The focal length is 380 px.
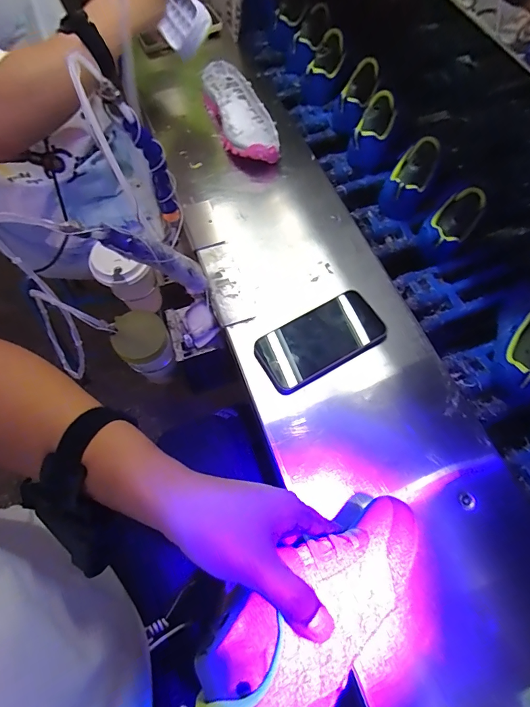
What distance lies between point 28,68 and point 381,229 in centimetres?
50.8

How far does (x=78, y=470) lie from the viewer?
10.82 inches

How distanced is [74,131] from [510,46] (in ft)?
3.005

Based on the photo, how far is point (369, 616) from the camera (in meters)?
0.250

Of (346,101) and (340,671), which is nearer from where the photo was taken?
(340,671)

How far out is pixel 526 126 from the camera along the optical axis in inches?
32.67

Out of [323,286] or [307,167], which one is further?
[307,167]

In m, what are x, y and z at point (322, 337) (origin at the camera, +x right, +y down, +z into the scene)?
(0.072, -0.020, 0.473)

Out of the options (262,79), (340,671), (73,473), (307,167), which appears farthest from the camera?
(262,79)

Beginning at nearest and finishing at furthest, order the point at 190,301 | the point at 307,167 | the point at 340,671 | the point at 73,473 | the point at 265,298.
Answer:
the point at 340,671 → the point at 73,473 → the point at 265,298 → the point at 190,301 → the point at 307,167

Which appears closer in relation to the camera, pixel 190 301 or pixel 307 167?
pixel 190 301

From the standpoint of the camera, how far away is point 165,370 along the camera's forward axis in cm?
58.7

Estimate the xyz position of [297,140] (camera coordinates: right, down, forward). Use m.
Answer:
(0.057, -0.378, 0.667)

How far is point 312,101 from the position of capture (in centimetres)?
76.2

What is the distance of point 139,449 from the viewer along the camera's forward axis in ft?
0.875

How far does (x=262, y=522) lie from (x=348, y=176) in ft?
2.084

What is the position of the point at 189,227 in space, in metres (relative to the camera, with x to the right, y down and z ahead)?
(-0.113, -0.189, 0.565)

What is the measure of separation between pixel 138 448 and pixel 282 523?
0.113 m

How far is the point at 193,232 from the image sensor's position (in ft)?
1.839

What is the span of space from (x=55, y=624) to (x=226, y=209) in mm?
531

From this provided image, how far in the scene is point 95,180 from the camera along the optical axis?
68.7 cm

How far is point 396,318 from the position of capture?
0.496 meters

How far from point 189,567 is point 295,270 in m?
0.416
